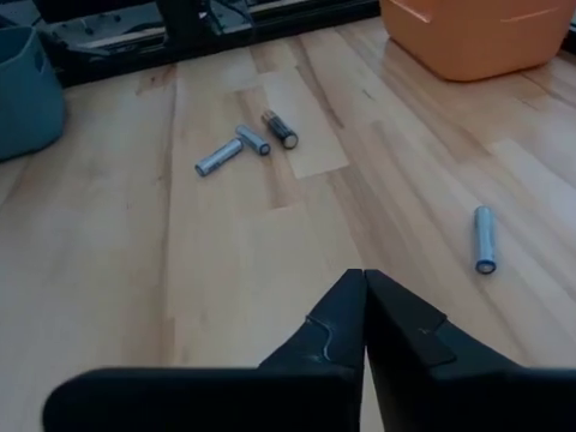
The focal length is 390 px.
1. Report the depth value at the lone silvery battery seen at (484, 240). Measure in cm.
It's 19.9 centimeters away.
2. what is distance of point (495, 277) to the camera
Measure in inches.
7.5 inches from the camera.
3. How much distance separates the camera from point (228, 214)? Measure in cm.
Depth: 26.8 centimeters.
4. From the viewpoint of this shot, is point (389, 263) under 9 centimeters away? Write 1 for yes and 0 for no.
0
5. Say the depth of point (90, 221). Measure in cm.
Around 29.2 centimeters.
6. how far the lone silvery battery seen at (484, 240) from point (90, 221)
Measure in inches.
Around 10.3 inches.
